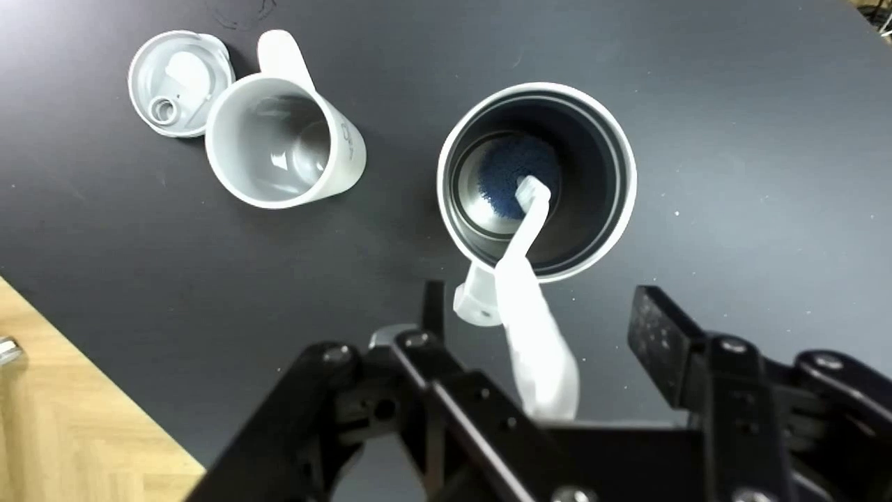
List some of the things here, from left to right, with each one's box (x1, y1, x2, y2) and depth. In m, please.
- white plastic lid: [128, 31, 235, 137], 0.434 m
- small white cup: [206, 30, 367, 209], 0.409 m

